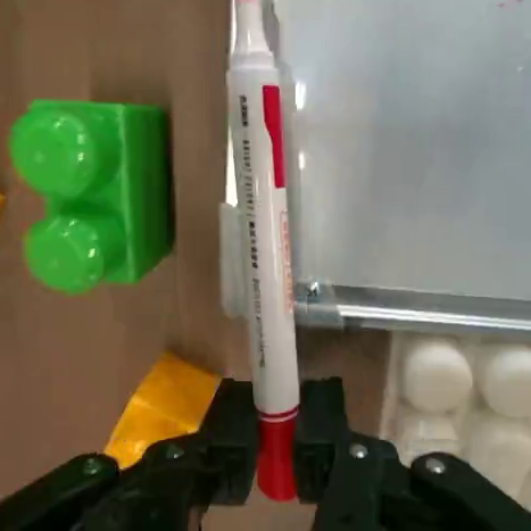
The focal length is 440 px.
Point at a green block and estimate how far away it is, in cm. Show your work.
Position in the image: (92, 156)
Opposite edges: (85, 103), (97, 283)
Span in the image = sqrt((97 - 85)^2 + (283 - 103)^2) = 180 px
Real span: about 5.8 cm
Depth = focal length * real span / span in the image = 440 * 5.8 / 180 = 14.2 cm
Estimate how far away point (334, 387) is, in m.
0.14
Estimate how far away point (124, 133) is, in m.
0.14
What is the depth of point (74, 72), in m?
0.17
